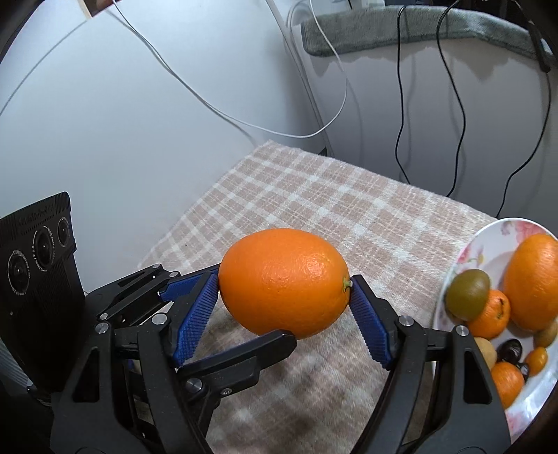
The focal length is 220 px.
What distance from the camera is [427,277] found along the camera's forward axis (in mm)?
144

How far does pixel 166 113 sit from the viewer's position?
0.866 feet

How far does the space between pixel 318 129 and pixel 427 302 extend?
1.495 ft

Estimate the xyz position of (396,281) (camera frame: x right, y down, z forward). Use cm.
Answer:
(9.6, 5.1, 15.4)

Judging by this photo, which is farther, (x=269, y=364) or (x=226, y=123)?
(x=226, y=123)

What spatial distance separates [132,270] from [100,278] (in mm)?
69

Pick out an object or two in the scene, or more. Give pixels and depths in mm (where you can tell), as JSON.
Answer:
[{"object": "floral plate", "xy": [488, 244]}, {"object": "beige checked cloth", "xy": [331, 195], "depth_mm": 240}, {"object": "large orange", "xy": [284, 281], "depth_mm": 90}, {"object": "green fruit", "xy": [467, 293]}]

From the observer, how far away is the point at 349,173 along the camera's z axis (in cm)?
24.8

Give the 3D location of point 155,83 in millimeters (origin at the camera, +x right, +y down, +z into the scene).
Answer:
(-185, -203, 230)

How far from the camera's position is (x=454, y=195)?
1.064ft

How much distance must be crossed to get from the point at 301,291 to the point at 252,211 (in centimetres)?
19.9

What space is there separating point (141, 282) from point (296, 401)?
149mm

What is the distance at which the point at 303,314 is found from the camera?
0.088 metres

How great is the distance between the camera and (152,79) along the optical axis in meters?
0.224

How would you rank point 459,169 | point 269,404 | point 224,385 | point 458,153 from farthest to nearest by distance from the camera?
point 459,169
point 458,153
point 269,404
point 224,385

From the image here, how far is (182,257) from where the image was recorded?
270 millimetres

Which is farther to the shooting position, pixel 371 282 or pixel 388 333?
pixel 371 282

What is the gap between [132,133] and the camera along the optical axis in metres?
0.240
